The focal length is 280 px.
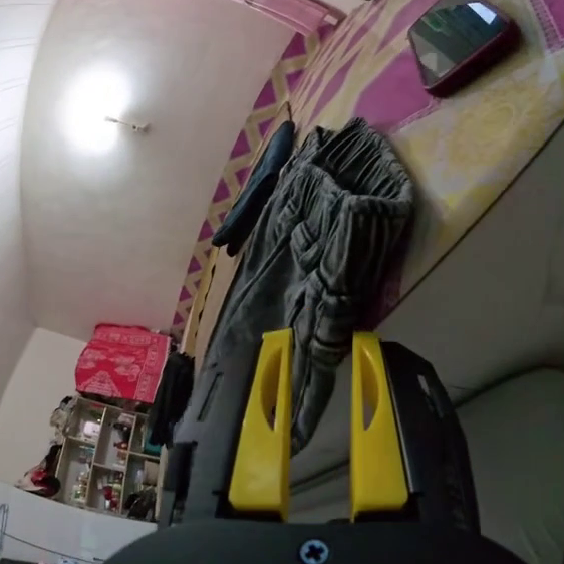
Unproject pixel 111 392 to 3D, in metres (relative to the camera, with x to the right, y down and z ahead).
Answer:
(-2.123, 1.234, 3.016)

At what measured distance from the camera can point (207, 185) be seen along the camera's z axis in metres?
2.48

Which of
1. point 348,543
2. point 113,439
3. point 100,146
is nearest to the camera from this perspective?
point 348,543

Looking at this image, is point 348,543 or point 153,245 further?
point 153,245

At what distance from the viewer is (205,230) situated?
2.78m

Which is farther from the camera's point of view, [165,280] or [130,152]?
[165,280]

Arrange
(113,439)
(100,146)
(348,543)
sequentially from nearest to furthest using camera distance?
(348,543) < (100,146) < (113,439)

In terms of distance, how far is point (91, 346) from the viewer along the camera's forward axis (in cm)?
329.2

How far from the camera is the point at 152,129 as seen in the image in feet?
6.92

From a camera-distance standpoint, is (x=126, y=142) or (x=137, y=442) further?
(x=137, y=442)

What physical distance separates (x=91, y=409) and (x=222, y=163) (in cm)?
325.1

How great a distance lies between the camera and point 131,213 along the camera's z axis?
102.47 inches

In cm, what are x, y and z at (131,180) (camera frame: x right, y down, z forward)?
(-135.3, -94.8, 238.0)

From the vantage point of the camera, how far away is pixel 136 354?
3.43m

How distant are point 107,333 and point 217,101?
10.118 ft

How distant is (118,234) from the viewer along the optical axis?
107.98 inches

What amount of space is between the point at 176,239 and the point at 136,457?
2641 millimetres

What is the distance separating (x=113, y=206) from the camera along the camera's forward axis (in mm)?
2532

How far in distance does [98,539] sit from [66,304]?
9.359 feet

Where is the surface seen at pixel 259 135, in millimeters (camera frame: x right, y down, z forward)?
(-207, -1189, 2224)

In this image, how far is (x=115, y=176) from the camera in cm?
234.2

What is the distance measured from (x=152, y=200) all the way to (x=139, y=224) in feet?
1.02

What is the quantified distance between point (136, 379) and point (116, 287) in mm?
1143
